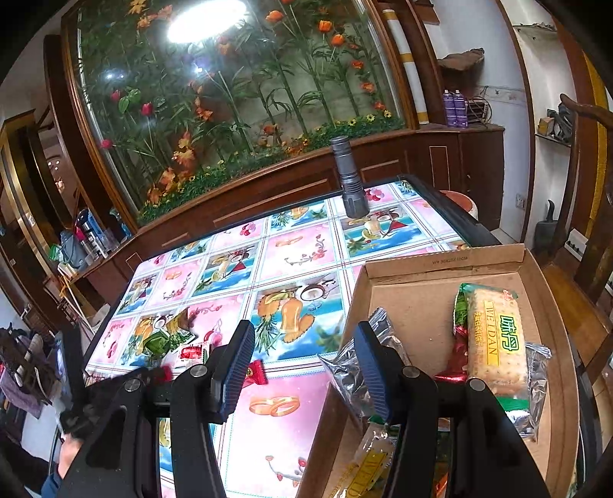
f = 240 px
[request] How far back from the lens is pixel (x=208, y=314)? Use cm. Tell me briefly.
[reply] 35 cm or so.
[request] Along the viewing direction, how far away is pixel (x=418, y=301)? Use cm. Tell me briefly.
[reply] Roughly 23 cm.
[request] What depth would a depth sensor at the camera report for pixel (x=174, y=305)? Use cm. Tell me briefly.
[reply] I'd estimate 40 cm.
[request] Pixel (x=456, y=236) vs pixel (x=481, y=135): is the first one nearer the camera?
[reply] Yes.
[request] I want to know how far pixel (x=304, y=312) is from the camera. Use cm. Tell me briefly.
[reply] 29 cm.
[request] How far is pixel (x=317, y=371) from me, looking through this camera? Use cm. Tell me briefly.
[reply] Approximately 22 cm.
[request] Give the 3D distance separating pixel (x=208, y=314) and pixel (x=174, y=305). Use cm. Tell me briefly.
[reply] Straight line: 11 cm.
